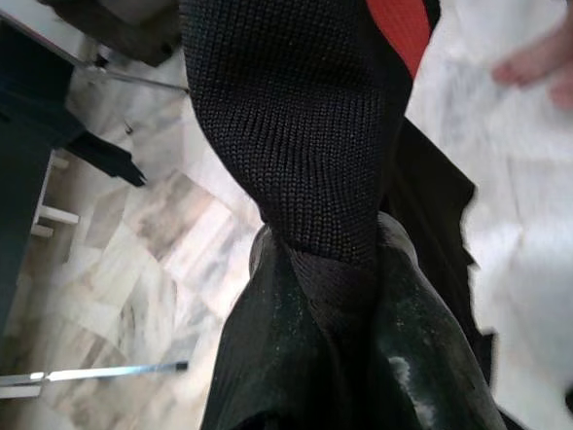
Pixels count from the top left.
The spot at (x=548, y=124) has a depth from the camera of 30.9 inches.
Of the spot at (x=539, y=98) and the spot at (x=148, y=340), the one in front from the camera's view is the spot at (x=539, y=98).
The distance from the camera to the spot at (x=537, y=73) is 32.3 inches.
